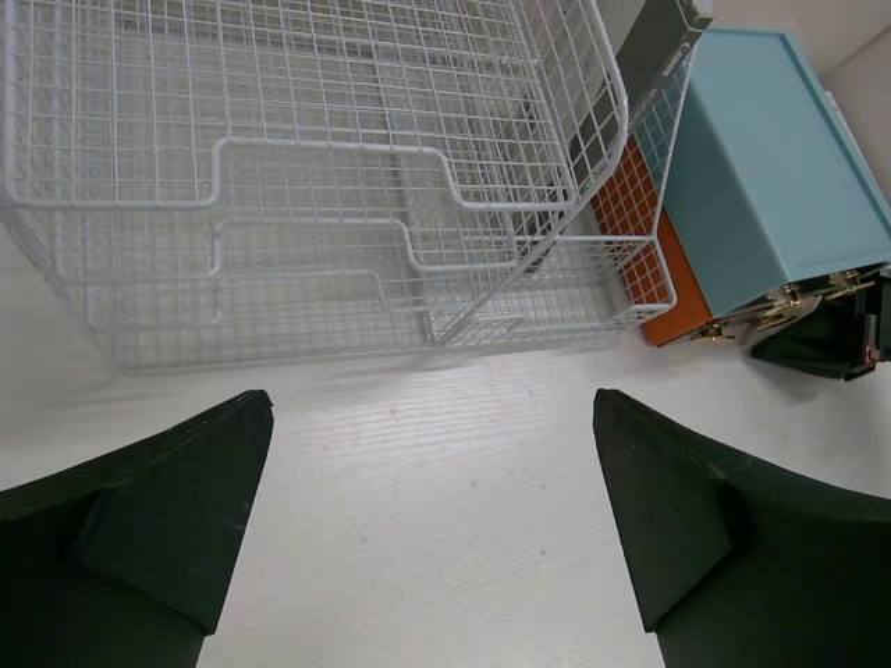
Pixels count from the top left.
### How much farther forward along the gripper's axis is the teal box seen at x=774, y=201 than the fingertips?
25.1 cm

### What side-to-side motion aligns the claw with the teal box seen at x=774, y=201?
right: 24.8 cm

